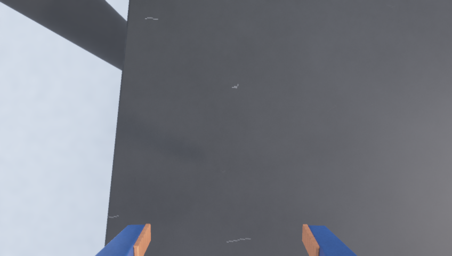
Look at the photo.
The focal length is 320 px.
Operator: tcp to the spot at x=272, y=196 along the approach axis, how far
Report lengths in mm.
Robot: 62 mm along the approach axis.
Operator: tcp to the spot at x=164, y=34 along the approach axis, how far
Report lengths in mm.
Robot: 89 mm along the approach axis.
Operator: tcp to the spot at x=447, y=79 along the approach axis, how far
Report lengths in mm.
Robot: 68 mm along the approach axis.
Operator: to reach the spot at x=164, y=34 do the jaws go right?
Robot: Nope
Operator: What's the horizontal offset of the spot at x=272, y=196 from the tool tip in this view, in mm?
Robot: About 28 mm to the right.
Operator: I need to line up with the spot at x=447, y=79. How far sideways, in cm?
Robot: From here, 13.4 cm to the right.
